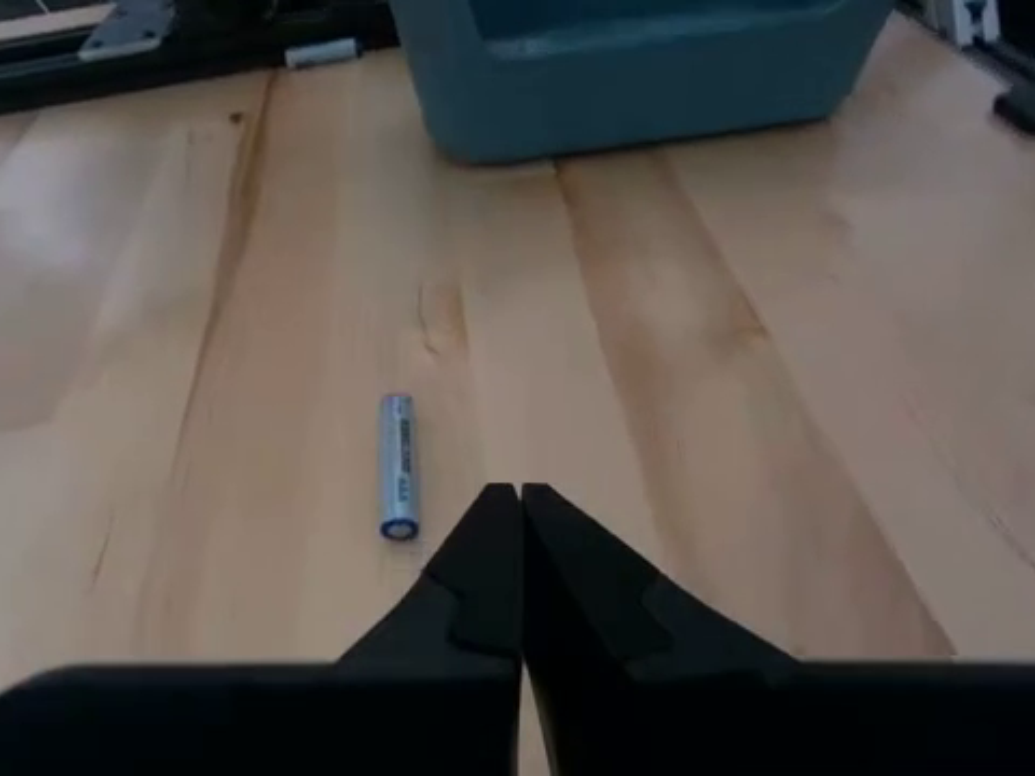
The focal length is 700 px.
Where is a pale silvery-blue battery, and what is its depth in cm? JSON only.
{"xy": [397, 408], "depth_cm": 20.2}
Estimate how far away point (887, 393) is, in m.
0.19
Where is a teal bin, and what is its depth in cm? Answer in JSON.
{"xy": [553, 76], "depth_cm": 26.4}
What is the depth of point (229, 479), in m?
0.20
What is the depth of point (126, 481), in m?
0.21
